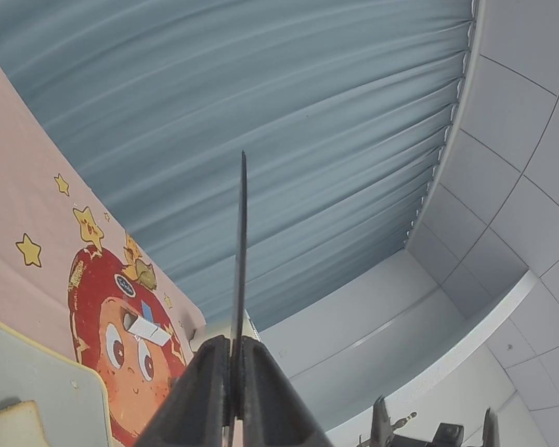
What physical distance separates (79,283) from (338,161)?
149.8 centimetres

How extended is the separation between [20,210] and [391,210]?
8.531ft

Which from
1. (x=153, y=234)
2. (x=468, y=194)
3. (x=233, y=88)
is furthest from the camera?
(x=468, y=194)

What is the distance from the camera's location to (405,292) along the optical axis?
3136 millimetres

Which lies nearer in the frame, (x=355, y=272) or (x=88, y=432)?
(x=88, y=432)

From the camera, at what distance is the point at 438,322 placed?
2.897 metres

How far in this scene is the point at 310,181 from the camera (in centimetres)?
156.6

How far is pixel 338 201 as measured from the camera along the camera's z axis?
6.148ft

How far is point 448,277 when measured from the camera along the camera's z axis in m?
2.895

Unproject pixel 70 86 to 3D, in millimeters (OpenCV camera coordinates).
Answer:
(-652, -442, 630)

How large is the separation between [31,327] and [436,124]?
2.365 metres

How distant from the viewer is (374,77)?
1271mm

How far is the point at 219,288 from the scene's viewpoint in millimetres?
1904

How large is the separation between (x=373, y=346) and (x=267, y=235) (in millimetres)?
2022

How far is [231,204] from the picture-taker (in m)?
1.377

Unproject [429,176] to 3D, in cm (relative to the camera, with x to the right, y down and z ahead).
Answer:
(143.0, -41.8, 243.1)

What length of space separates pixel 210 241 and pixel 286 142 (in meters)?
0.697

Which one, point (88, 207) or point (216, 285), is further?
point (216, 285)

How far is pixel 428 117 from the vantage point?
5.769 feet

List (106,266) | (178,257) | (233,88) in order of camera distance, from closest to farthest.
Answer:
(106,266) → (233,88) → (178,257)

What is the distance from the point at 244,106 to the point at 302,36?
0.378 metres

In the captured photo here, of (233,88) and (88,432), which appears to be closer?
(88,432)

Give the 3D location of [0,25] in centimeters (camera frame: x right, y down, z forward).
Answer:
(-72.6, -54.1, 36.2)
